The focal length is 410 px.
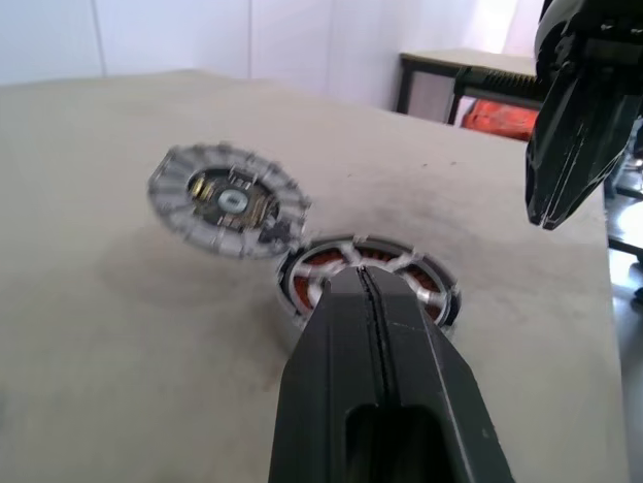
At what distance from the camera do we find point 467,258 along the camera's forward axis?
0.902ft

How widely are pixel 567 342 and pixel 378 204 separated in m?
0.170

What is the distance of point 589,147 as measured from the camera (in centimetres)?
16.5

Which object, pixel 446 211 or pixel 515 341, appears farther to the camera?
pixel 446 211

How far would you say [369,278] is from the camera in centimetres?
8.5

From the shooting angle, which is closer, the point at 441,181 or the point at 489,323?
the point at 489,323

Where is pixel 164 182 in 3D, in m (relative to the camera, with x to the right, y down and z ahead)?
(-0.083, -0.031, 0.216)

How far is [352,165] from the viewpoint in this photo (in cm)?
40.6

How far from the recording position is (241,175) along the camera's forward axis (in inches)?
9.31

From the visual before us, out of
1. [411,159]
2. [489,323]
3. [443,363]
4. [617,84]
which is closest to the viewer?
[443,363]

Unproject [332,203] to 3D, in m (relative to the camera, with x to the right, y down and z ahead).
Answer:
(0.009, -0.030, 0.327)

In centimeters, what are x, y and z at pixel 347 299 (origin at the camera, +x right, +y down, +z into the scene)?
(0.5, 1.1, 7.6)

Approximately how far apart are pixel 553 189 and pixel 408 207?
0.156 meters

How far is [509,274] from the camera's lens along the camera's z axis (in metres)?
0.263

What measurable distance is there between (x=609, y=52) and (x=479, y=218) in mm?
180

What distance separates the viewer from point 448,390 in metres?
0.060

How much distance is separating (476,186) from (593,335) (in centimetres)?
20.5

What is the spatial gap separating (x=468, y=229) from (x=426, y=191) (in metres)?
0.070

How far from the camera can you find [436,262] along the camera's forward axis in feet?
0.693

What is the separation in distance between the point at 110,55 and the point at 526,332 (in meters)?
0.771

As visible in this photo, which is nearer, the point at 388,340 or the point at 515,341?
the point at 388,340

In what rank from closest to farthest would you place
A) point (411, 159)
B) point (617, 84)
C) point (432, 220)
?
point (617, 84)
point (432, 220)
point (411, 159)

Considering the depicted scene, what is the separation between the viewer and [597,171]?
0.166 metres
